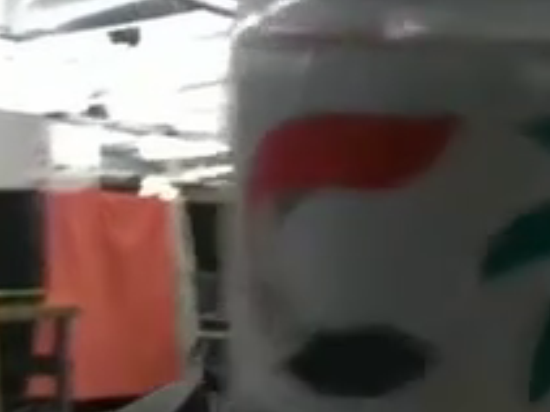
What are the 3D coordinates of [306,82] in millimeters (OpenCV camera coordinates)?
(4, -13, 95)

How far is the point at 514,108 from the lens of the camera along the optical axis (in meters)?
0.090

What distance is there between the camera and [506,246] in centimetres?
9.2

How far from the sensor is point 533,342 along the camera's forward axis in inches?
3.70

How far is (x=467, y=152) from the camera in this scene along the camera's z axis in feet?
0.298

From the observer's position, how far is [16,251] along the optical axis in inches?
202.20

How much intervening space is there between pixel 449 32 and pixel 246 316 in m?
0.042

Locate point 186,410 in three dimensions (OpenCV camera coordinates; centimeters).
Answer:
(-1.0, 2.4, 9.8)

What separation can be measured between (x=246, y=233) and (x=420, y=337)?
25 mm

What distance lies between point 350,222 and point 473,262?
0.047 ft

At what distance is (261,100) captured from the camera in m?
0.099

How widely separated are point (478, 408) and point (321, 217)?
2.8 cm

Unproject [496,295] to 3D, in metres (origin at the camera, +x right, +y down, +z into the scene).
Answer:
(0.025, 0.010, 0.093)

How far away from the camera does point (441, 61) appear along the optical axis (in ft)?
0.295

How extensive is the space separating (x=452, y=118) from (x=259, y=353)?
37 mm

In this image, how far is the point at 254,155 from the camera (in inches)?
3.97

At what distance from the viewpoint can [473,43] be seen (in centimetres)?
9.0
